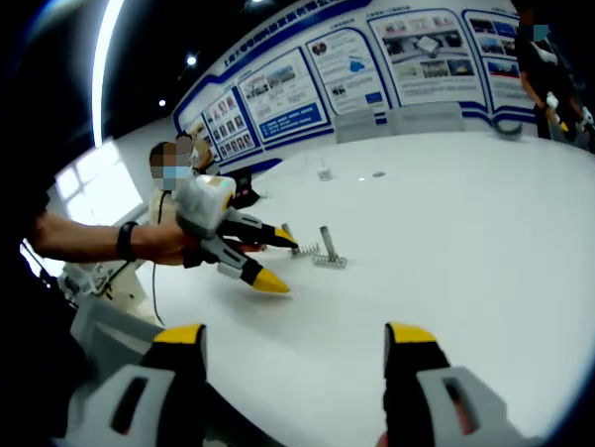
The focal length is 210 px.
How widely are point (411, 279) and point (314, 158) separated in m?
0.896

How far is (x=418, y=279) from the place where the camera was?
21.8cm

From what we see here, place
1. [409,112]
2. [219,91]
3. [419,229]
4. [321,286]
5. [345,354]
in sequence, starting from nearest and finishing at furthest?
[345,354] < [321,286] < [419,229] < [409,112] < [219,91]

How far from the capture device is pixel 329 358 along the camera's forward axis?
178 mm

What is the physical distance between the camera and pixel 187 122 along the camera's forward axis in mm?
3538

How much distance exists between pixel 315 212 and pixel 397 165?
1.045 ft

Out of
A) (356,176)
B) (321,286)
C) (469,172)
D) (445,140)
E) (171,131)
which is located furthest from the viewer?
(171,131)

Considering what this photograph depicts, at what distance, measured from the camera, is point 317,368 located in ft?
0.562

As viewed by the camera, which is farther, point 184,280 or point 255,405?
point 184,280

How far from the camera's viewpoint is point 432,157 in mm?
537

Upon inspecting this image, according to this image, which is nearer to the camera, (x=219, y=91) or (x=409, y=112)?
(x=409, y=112)

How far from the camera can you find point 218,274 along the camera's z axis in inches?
15.42

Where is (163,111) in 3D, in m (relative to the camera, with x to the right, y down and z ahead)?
(-3.058, -2.598, 3.542)

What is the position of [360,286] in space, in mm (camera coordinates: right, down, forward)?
(81, 80, 247)

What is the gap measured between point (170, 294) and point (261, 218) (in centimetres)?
30.8

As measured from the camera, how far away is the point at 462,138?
624 millimetres

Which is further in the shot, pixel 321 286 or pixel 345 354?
pixel 321 286

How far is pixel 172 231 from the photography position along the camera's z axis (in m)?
0.244

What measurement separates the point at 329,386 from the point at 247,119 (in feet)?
10.636

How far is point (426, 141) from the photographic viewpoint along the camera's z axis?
711 mm

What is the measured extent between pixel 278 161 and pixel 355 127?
4.626 ft

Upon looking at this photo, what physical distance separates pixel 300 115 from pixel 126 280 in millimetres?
3725

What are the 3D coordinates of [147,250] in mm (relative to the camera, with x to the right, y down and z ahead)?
(-213, 36, 237)
